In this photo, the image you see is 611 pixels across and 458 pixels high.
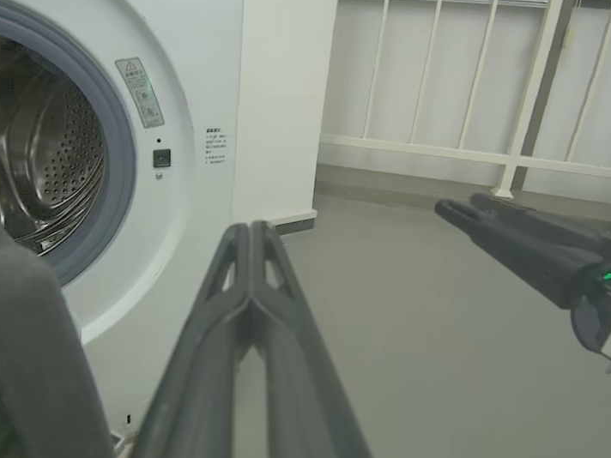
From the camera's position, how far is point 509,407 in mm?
874

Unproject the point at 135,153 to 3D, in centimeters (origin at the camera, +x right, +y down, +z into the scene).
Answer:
(-20.5, -9.1, 48.5)

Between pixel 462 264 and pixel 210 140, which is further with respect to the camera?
pixel 462 264

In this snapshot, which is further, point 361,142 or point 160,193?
point 361,142

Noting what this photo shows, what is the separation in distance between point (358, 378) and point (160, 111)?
660 millimetres

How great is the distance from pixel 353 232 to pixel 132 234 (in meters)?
1.046

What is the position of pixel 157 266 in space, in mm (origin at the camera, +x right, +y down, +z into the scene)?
(-198, 50, 549)

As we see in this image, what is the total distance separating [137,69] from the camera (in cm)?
44.7

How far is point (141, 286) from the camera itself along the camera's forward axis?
0.548 metres

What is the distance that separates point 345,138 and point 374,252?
2.783 feet

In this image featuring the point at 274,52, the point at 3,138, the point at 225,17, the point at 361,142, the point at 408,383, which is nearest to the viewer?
the point at 225,17

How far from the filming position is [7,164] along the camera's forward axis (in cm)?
70.3

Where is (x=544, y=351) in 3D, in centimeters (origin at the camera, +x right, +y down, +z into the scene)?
(55.3, 28.4, 104.5)

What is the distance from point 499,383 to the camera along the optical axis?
929mm

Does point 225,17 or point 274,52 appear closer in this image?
point 225,17

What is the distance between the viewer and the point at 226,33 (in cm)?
47.5

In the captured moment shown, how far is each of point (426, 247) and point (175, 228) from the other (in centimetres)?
107.8

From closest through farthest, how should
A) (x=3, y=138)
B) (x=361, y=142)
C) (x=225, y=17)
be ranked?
(x=225, y=17) < (x=3, y=138) < (x=361, y=142)

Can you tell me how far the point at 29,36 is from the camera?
37.1 cm

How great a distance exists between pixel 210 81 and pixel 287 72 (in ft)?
2.656

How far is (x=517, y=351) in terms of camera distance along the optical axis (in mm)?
1036

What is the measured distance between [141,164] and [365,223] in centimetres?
114.6

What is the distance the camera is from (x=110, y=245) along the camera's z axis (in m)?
0.514
